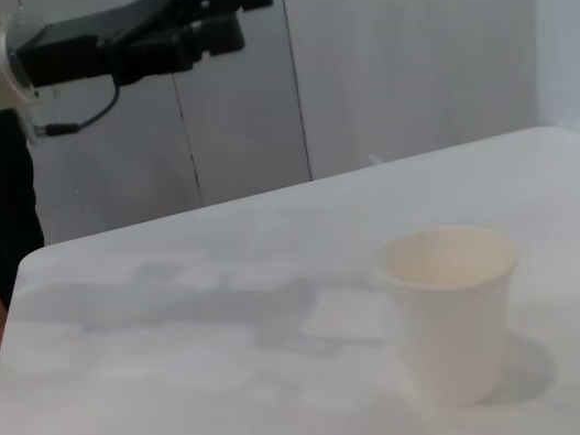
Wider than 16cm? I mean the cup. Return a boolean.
False

